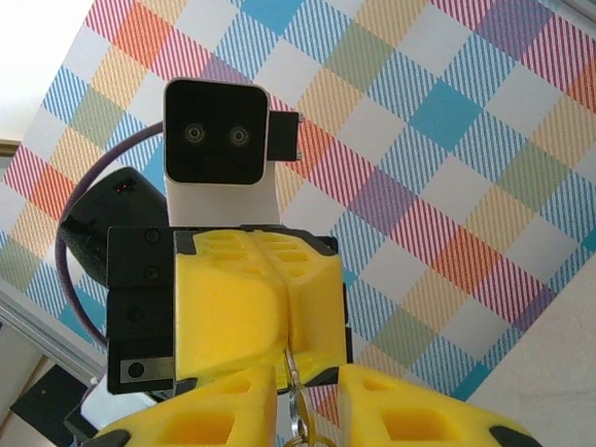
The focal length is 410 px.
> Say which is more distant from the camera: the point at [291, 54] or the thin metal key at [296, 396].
point at [291, 54]
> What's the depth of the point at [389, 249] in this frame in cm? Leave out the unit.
70.5
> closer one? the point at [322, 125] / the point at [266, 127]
point at [266, 127]
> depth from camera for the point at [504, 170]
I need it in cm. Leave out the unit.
66.7
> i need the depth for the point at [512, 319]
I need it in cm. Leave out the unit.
68.9
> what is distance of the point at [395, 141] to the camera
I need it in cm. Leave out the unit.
68.6
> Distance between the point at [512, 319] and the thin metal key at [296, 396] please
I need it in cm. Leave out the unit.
71.4
